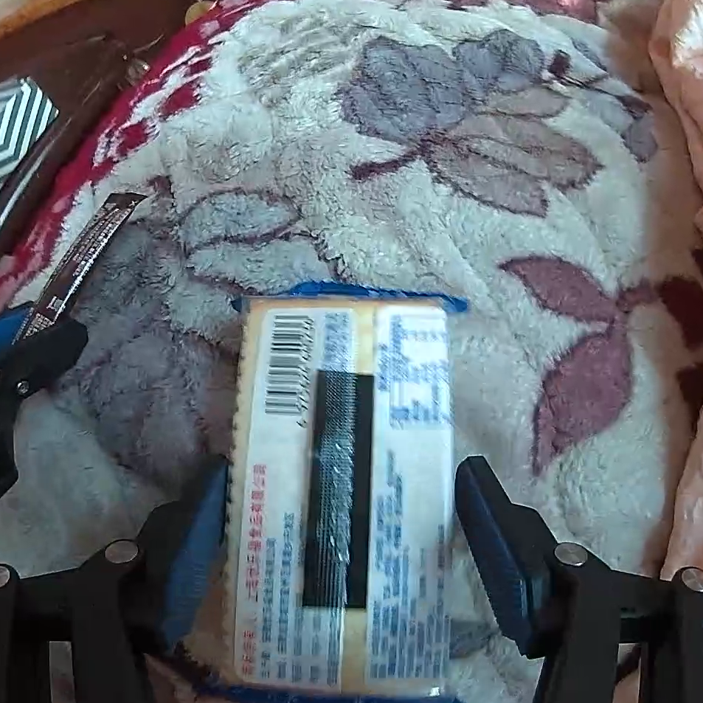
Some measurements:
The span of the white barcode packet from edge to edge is 54 mm.
